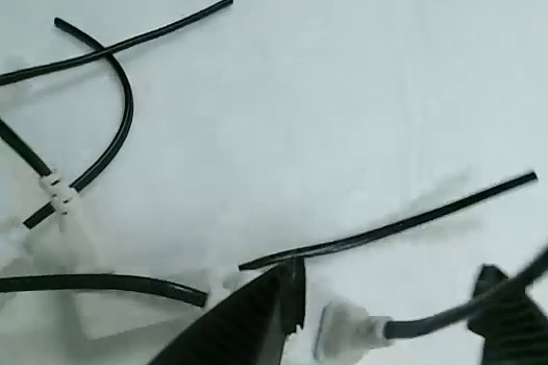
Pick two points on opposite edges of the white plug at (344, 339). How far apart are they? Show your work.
True size ≈ 2.6 cm
Edge pixels: (317, 334), (380, 347)
Size in pixels = √((380 − 317)² + (347 − 334)²) = 64 px
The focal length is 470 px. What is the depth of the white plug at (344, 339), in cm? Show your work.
Depth = focal length × true size ÷ size in pixels = 470 × 2.6 ÷ 64 = 19.1 cm
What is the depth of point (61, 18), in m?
0.236
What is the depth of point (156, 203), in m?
0.207
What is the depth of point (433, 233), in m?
0.209
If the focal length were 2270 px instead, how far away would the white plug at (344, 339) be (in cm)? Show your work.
Depth = focal length × true size ÷ size in pixels = 2270 × 2.6 ÷ 64 = 92.2 cm
